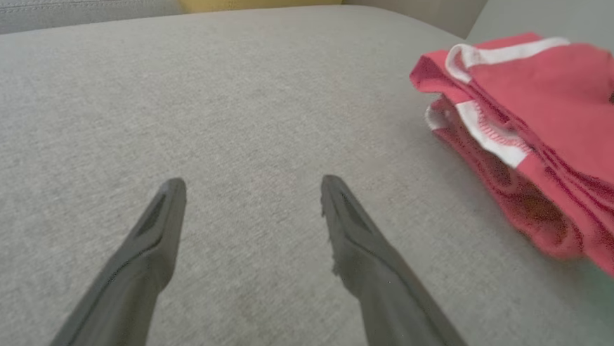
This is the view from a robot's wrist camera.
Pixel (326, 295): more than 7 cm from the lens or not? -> yes
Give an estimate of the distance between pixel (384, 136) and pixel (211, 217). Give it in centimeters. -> About 14.5 cm apart.
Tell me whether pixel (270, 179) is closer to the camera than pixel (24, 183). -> no
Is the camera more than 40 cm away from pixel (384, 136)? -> no
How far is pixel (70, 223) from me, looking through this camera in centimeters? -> Approximately 12.4 cm.
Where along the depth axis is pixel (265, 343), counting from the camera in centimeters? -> About 12.2 cm.
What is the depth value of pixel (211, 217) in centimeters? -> I'd say 15.0 cm.
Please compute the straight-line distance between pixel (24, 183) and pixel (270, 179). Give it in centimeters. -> Roughly 11.3 cm.
